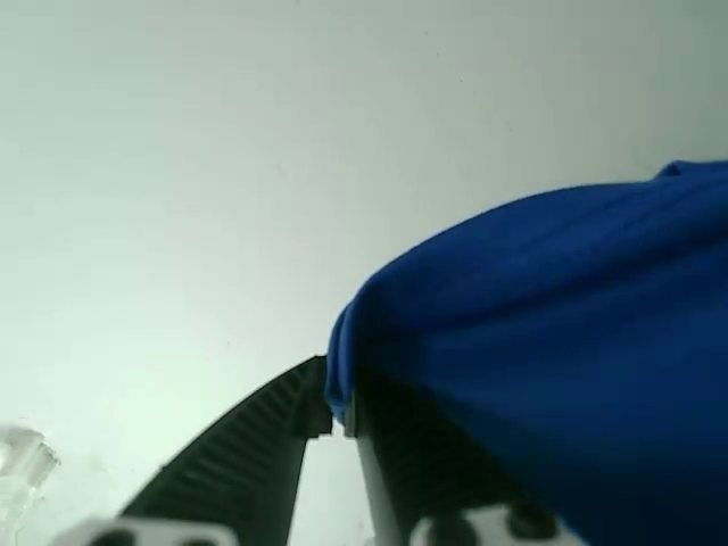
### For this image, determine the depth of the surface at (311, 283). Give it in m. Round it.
0.34m.

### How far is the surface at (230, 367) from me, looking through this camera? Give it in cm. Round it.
36cm.

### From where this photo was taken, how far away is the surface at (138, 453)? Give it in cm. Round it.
40cm.

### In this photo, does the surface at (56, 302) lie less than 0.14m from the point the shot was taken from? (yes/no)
No.

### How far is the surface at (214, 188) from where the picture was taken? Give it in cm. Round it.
32cm.

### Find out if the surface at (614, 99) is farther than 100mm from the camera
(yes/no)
Yes.

